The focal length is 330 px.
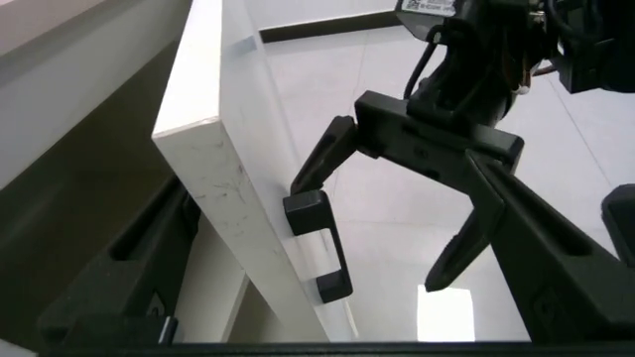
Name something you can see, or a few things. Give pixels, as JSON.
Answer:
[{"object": "black handle", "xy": [317, 248]}]

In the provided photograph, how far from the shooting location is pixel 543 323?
88 millimetres

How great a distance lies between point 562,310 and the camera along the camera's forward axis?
3.20 inches

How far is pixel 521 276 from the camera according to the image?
97mm

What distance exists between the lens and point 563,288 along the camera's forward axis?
80 millimetres

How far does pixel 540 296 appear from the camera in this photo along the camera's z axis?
0.089m

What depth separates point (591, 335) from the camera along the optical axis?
7.2cm
